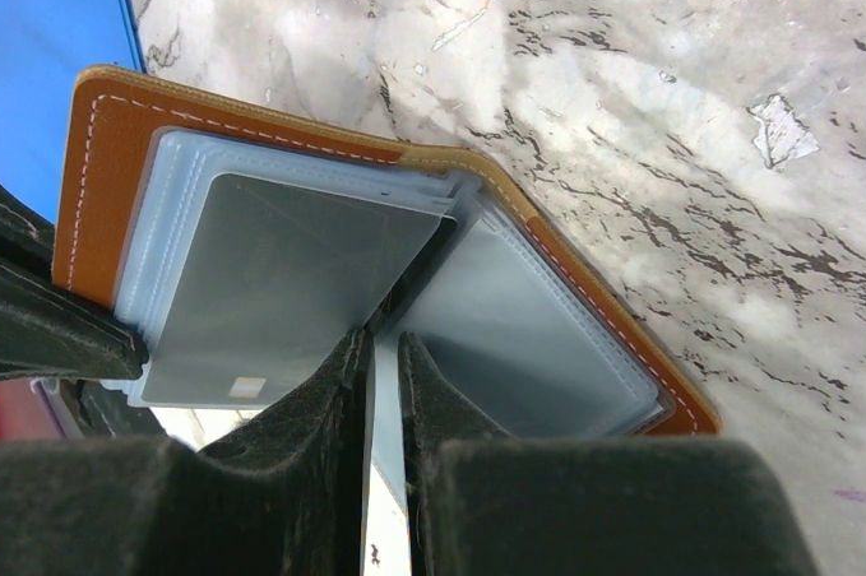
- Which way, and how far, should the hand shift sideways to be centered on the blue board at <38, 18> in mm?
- Left by 177 mm.
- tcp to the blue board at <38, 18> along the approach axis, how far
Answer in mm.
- Roughly 191 mm.
